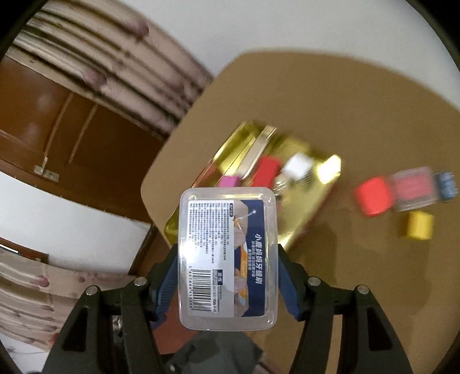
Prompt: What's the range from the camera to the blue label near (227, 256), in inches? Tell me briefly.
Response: The blue label near (227, 256) sits 3.9 in from the camera.

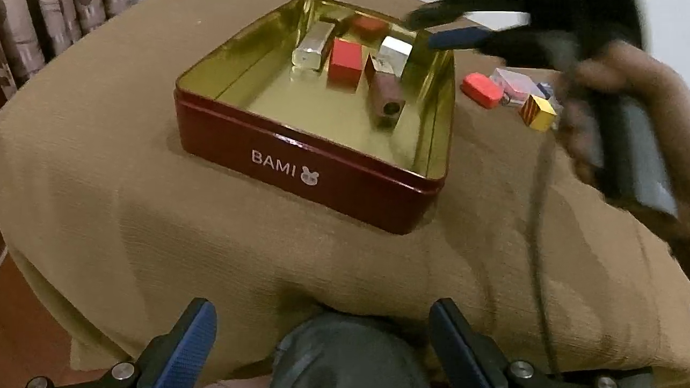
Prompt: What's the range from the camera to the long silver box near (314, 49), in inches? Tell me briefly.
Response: The long silver box near (314, 49) sits 10.9 in from the camera.

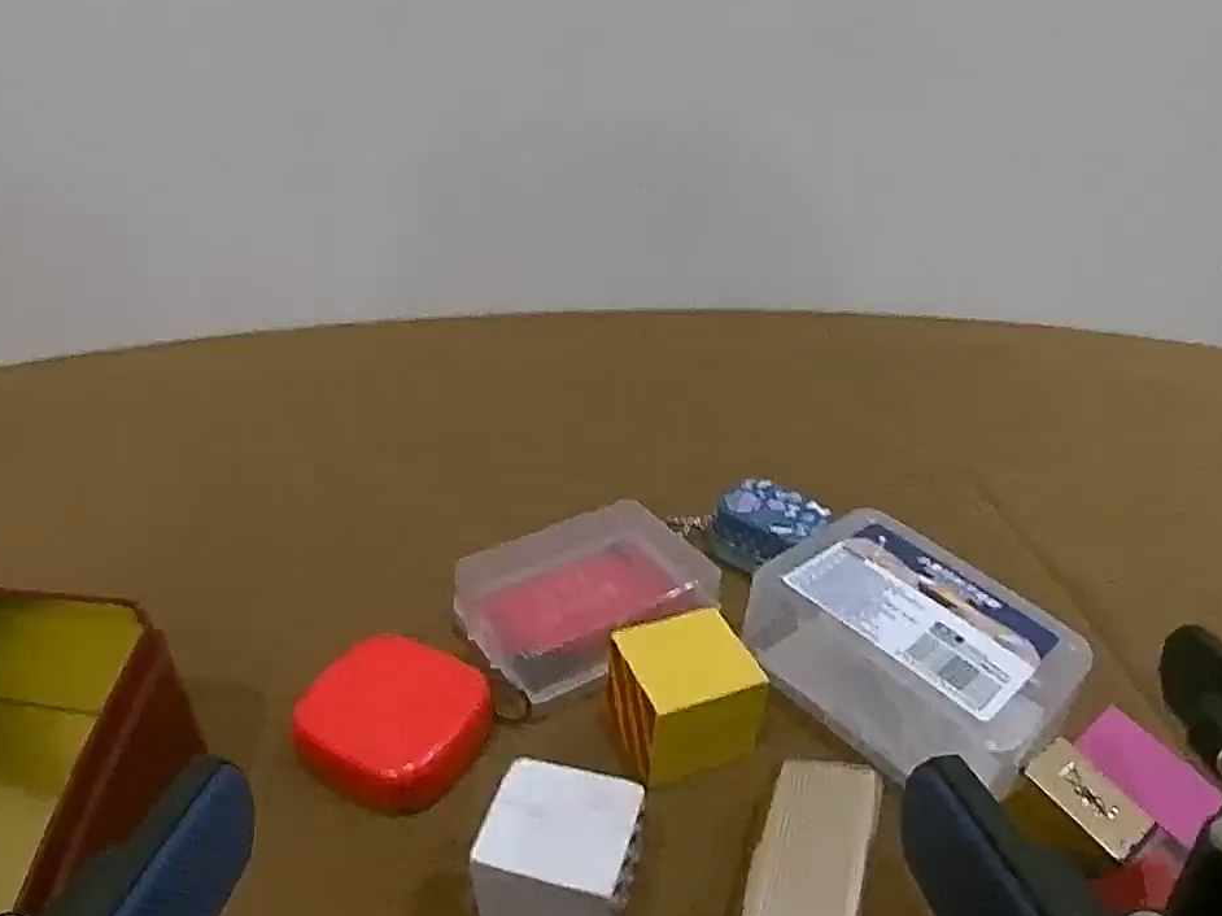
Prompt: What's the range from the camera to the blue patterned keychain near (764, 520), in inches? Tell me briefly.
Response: The blue patterned keychain near (764, 520) sits 10.5 in from the camera.

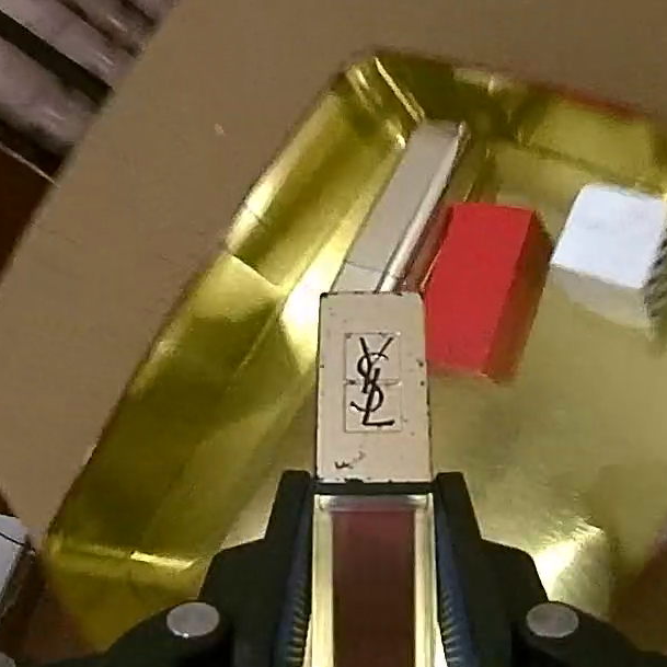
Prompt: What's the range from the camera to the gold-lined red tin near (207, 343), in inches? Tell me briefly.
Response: The gold-lined red tin near (207, 343) sits 10.5 in from the camera.

